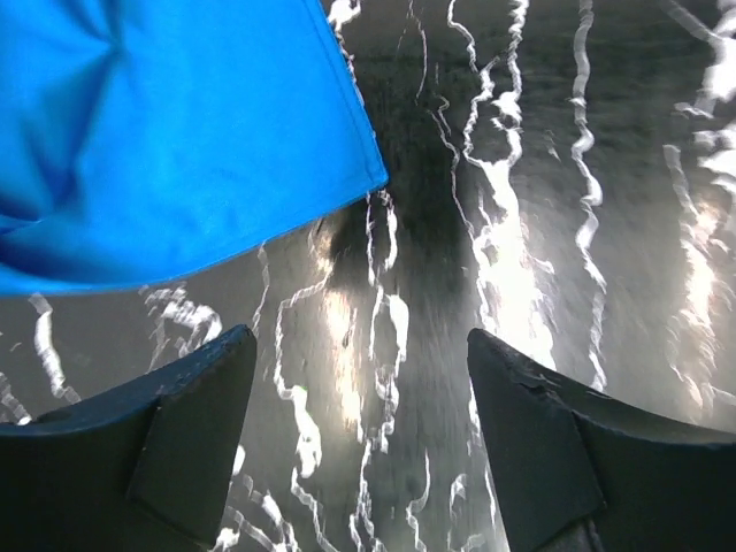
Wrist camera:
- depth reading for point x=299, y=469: 25.1cm.
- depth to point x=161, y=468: 8.0cm.
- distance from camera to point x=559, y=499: 8.3cm.
